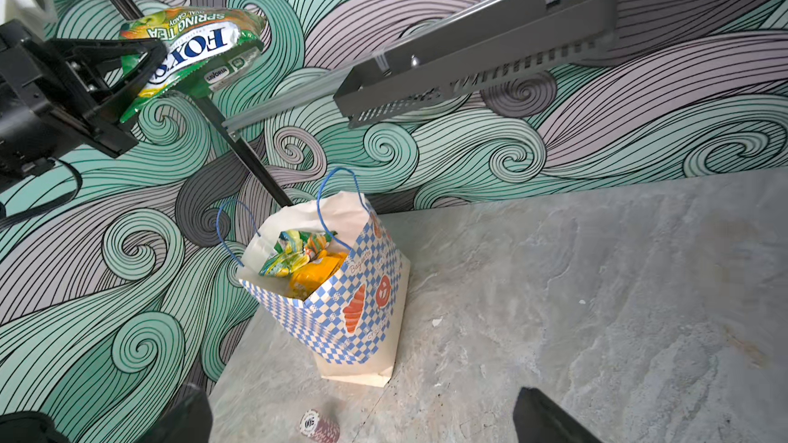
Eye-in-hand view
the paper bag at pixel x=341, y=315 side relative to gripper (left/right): left
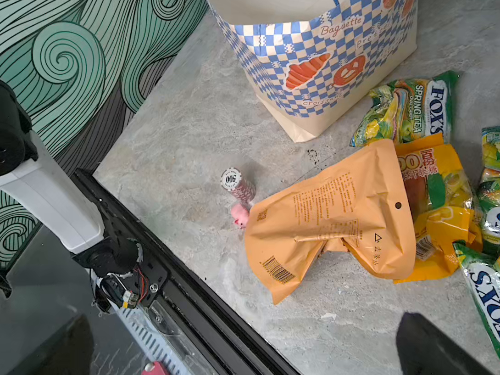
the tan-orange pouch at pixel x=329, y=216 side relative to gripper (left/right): right
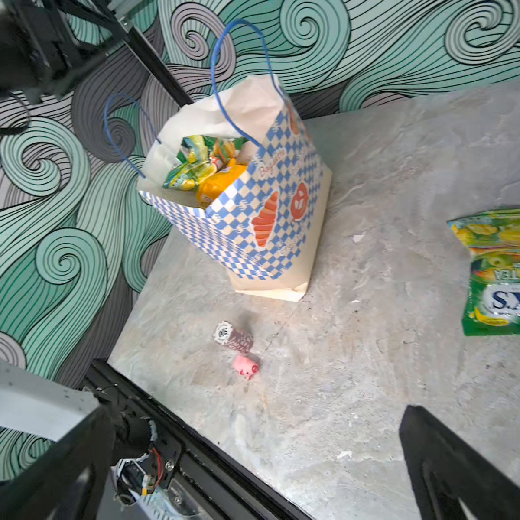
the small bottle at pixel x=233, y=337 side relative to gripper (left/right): left
